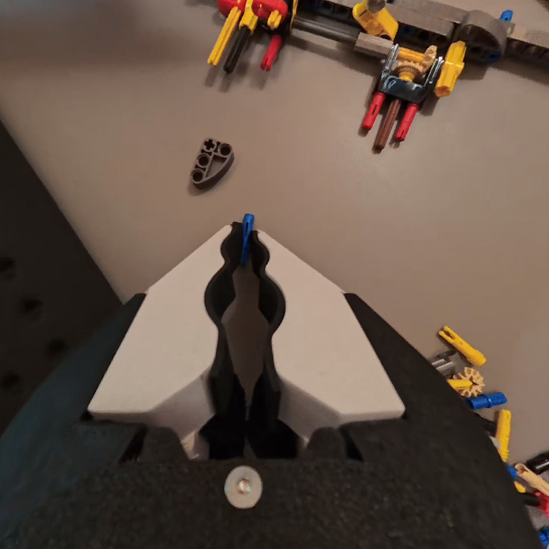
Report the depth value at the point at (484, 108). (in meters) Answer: 0.160 meters
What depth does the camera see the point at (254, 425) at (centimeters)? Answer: 14.8 centimeters
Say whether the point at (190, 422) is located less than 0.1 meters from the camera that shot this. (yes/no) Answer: yes
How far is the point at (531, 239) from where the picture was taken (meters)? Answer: 0.157 meters
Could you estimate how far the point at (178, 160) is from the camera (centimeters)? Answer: 15.5 centimeters
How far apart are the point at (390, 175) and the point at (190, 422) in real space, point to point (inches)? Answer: 5.5 inches
